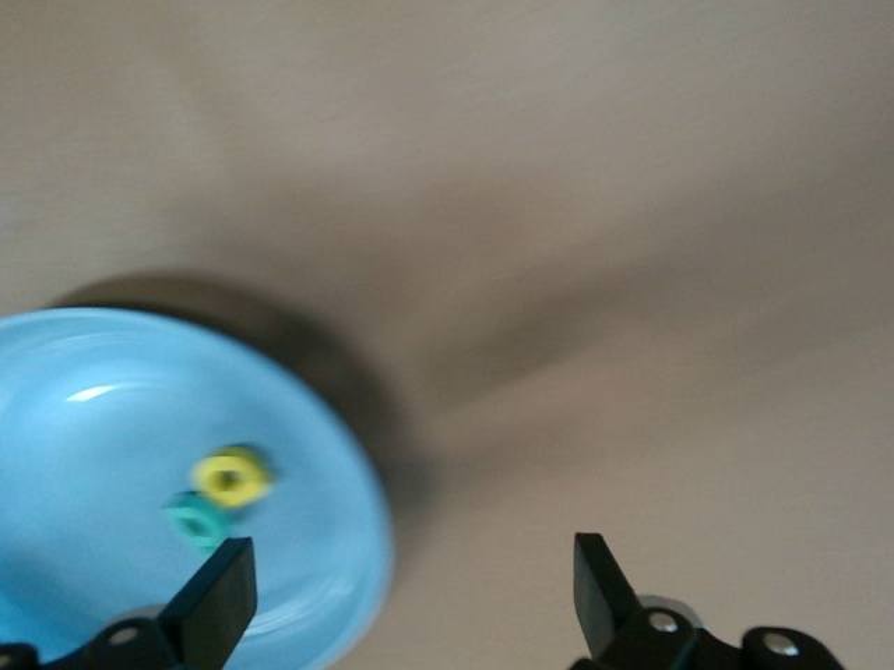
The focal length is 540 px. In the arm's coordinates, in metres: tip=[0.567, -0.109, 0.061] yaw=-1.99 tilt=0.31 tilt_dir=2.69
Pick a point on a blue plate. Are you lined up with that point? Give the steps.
Blue plate: pixel (119, 398)
Where the gripper would land: (427, 427)
Error right in the image ≈ -0.123 m
Error up in the image ≈ 0.018 m
Image right, in the arm's axes = (cos(yaw), sin(yaw)) = (cos(-1.99), sin(-1.99)) = (-0.407, -0.913)
Image up, in the arm's axes = (-sin(yaw), cos(yaw)) = (0.913, -0.407)
Move = error right × image right + error up × image up = -0.123 × (-0.407, -0.913) + 0.018 × (0.913, -0.407) = (0.066, 0.105) m
New position = tip + move = (0.567, -0.109) + (0.066, 0.105) = (0.633, -0.004) m
Length of the move = √(0.066² + 0.105²) = 0.124 m
Lined up (within 0.02 m)? 0.124 ≥ 0.02, so no
